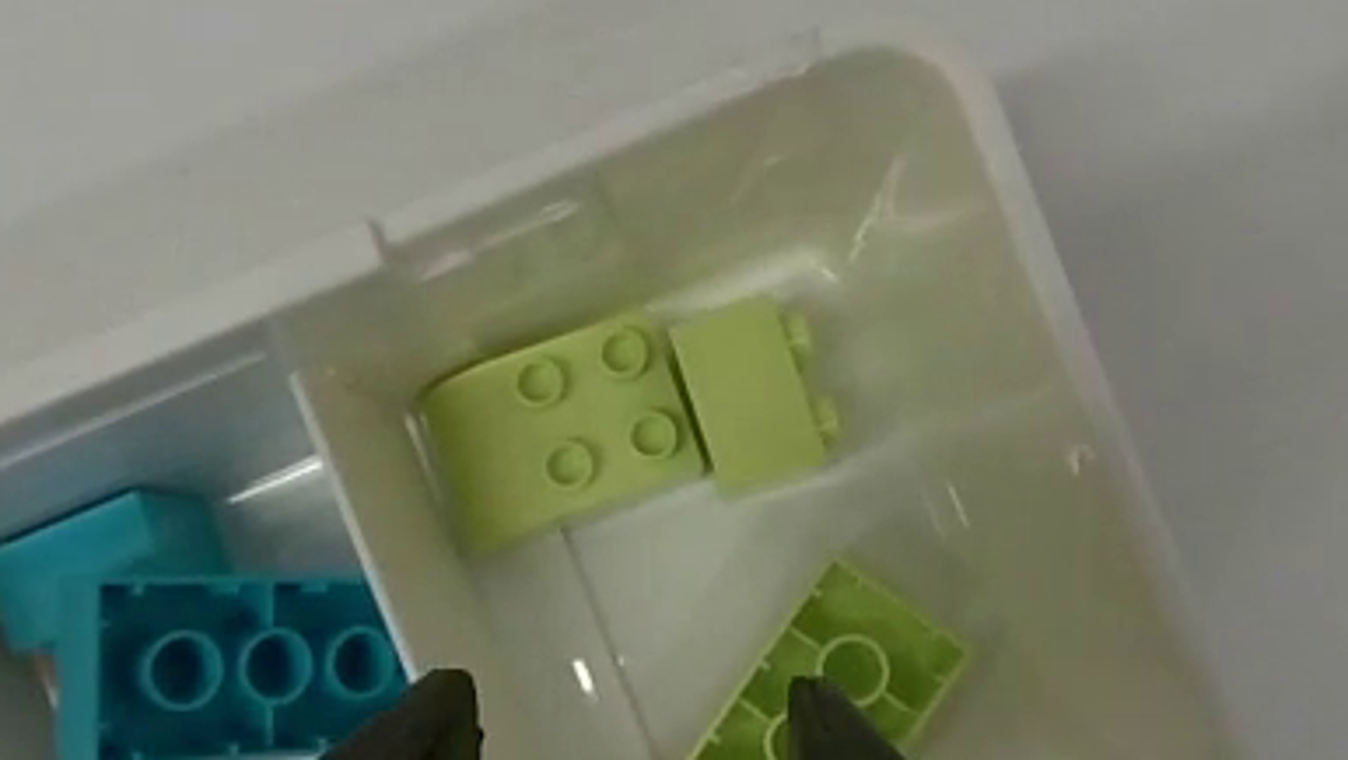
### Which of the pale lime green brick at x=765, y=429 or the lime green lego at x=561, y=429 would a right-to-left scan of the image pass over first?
the pale lime green brick

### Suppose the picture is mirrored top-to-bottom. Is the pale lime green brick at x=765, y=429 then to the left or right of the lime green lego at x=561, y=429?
right

